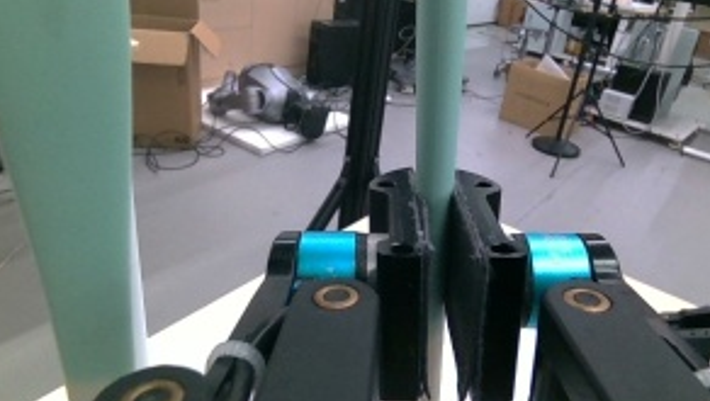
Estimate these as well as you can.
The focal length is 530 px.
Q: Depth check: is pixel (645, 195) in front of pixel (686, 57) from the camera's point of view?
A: Yes.
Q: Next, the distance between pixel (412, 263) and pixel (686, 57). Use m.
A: 4.07
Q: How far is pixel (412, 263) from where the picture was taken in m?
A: 0.08
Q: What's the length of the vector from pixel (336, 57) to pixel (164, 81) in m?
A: 1.36
